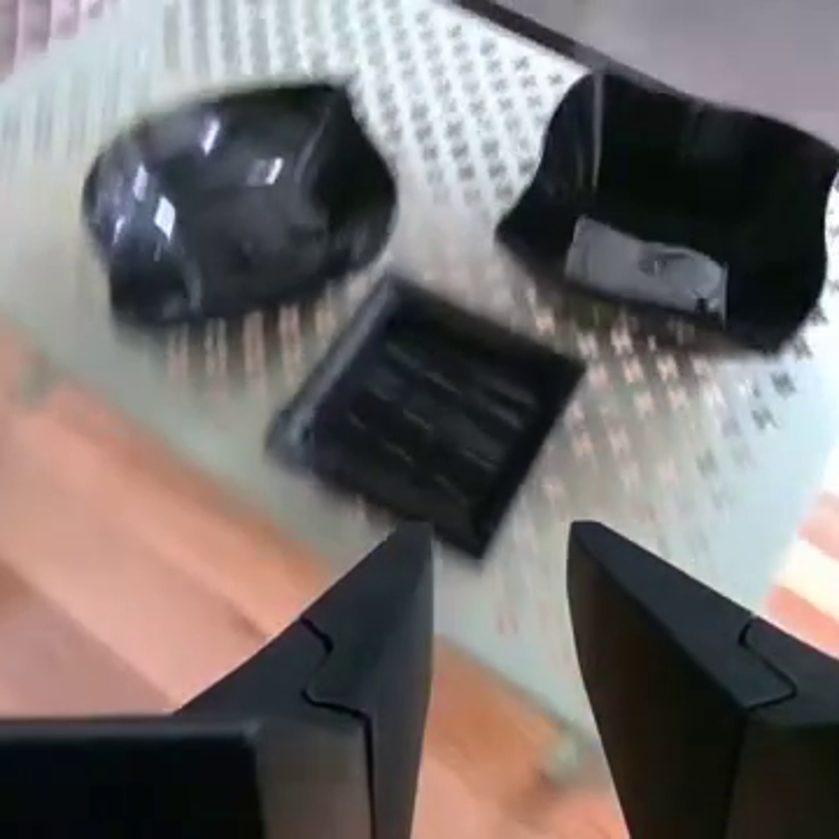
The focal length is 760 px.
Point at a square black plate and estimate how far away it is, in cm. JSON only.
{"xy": [416, 420], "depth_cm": 20.8}
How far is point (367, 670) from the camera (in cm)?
6.4
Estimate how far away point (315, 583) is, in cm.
33.0
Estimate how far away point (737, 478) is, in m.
0.215
